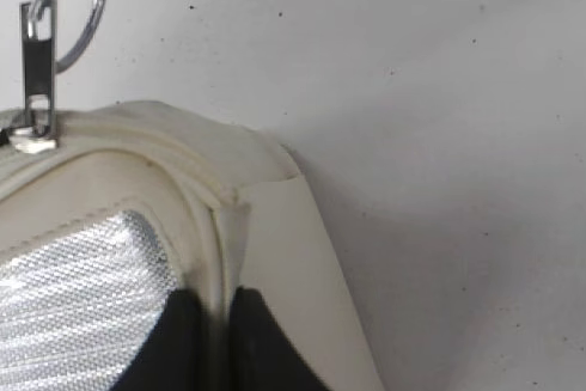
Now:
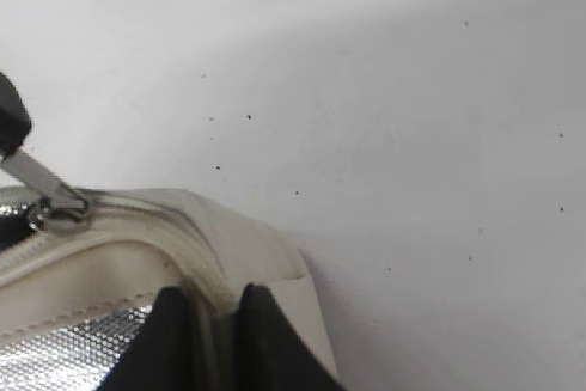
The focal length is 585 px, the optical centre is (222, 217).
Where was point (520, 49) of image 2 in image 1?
out of view
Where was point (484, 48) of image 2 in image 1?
out of view
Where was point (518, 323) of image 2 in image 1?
[581, 134]
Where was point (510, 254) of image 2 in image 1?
[566, 62]
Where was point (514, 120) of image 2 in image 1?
out of view
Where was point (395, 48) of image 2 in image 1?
out of view
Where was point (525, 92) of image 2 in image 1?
out of view
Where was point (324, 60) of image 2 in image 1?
out of view
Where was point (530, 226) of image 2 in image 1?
out of view
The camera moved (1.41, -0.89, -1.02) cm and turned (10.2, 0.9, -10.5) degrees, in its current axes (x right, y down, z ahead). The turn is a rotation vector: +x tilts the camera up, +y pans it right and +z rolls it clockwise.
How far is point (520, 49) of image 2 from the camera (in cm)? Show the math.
Match in image 1: out of view, so can't triangulate
Estimated depth ≈ 24.4 cm
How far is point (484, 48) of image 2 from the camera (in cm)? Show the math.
Match in image 1: out of view, so can't triangulate
Estimated depth ≈ 24.8 cm
